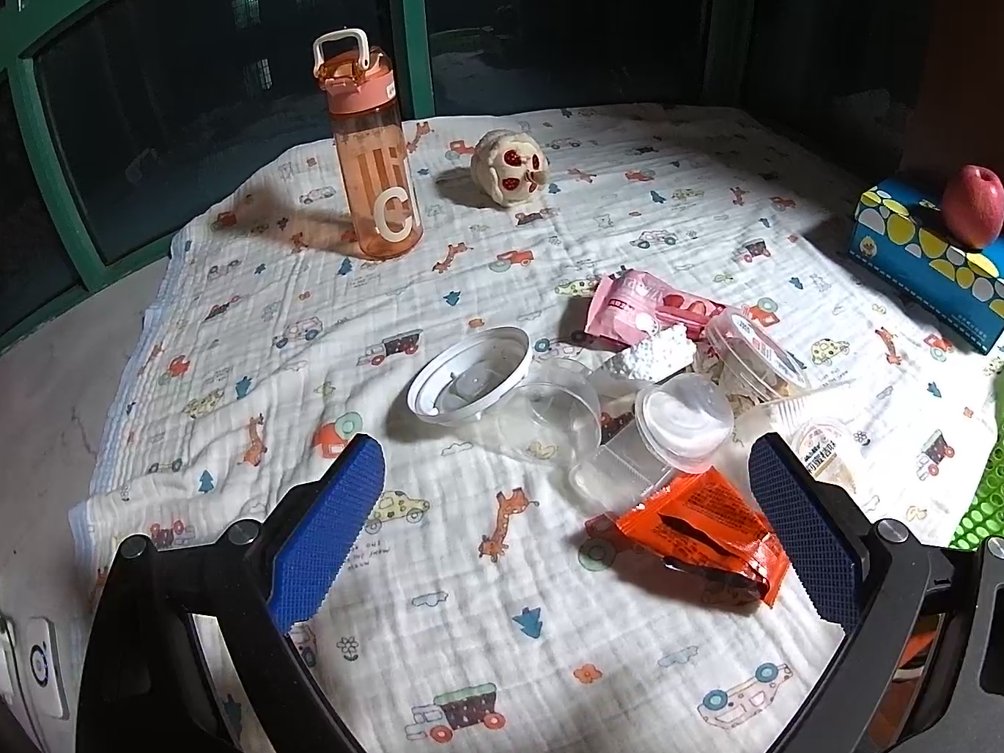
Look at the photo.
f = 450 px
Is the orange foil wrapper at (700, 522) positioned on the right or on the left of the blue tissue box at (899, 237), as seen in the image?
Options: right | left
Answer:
left
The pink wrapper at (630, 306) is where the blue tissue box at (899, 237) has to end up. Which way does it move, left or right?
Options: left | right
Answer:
left
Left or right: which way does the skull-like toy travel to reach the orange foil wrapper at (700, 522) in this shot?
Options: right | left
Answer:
right
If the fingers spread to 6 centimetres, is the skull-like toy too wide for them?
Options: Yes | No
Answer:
Yes
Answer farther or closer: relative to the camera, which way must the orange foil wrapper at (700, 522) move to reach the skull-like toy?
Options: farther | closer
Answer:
farther
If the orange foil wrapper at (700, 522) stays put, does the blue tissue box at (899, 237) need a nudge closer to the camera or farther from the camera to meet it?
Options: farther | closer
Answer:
closer
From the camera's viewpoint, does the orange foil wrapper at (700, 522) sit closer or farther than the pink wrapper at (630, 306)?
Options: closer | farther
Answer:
closer
